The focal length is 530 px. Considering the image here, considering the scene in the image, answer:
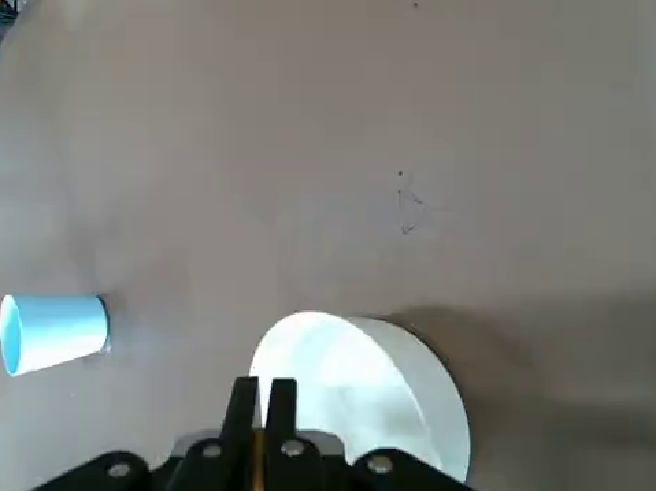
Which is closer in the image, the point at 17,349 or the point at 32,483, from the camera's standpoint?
the point at 17,349

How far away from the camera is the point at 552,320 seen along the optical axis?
0.718 ft

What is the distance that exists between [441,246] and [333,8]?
0.146 meters

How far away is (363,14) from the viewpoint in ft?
0.901

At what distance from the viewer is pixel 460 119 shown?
0.789ft

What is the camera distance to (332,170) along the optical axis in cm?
29.9

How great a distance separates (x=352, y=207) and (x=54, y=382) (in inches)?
21.26

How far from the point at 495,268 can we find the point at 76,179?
1.606 ft

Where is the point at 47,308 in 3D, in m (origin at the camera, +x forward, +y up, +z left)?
(0.483, -0.059, 0.262)

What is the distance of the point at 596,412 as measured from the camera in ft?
0.690

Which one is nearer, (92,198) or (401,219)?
(401,219)

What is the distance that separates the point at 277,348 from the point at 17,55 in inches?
26.26

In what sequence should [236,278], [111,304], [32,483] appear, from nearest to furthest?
[236,278], [111,304], [32,483]

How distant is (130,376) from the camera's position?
495 millimetres

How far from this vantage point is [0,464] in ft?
2.833

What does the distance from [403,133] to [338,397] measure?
146 mm

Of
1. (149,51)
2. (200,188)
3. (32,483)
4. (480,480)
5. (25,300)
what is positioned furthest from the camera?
(32,483)

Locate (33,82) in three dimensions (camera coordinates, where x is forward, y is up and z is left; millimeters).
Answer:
(652, 211, 381)

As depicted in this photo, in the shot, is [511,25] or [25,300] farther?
[25,300]

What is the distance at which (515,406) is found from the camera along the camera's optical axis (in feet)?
0.764

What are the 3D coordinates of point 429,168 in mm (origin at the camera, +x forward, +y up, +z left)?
(254, 37, -48)

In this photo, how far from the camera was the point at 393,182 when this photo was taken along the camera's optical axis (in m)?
0.269

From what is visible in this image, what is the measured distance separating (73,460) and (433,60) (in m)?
0.610
